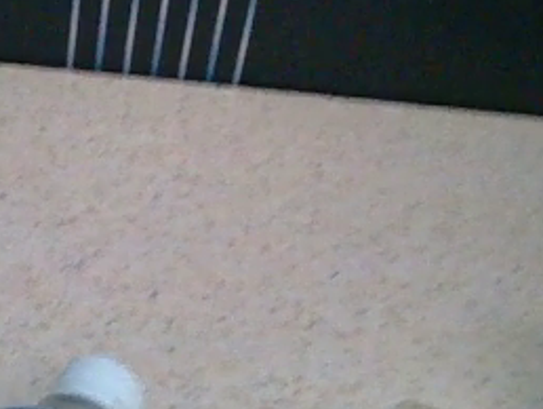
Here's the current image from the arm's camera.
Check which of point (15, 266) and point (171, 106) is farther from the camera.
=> point (171, 106)
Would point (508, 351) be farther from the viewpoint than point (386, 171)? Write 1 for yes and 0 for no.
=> 0
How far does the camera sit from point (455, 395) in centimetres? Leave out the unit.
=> 36.0
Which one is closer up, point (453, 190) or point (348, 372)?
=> point (348, 372)
